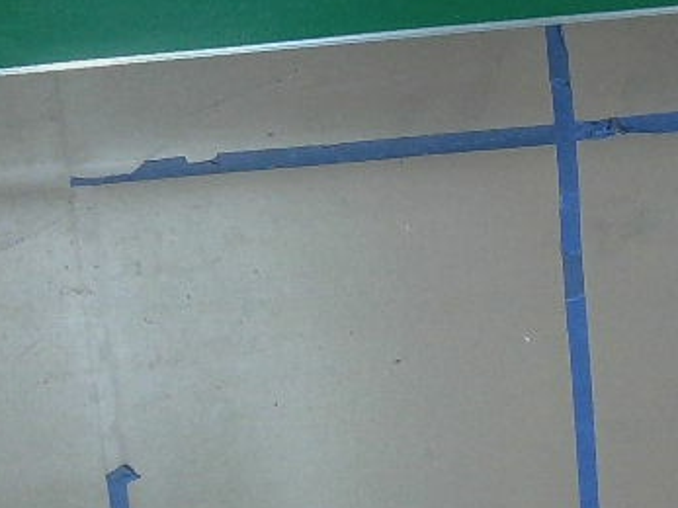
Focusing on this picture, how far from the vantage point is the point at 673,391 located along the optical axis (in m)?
0.45

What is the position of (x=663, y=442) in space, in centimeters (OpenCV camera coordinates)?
(16.8, 9.8, 45.8)

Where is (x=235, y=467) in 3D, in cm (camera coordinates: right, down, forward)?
(-5.3, 11.1, 48.5)

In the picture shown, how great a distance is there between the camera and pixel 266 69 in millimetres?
450

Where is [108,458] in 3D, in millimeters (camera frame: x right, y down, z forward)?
(-119, 106, 492)

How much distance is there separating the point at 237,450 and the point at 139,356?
7.0 cm

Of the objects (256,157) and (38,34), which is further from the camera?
(256,157)

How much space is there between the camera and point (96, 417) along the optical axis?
0.49m

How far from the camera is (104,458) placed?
0.49 meters

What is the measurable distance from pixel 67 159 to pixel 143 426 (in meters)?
0.14

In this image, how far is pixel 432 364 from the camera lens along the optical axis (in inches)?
18.29

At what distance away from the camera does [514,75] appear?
437 mm

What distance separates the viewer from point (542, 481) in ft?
1.53

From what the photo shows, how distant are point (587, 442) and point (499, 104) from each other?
0.591 feet

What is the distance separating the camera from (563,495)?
1.535ft

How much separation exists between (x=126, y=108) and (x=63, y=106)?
0.03 meters

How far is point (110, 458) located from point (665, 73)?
0.35 metres

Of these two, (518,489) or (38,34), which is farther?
(518,489)

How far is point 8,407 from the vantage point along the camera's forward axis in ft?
1.62

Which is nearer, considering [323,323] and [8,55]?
[8,55]

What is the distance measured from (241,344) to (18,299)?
0.12 meters
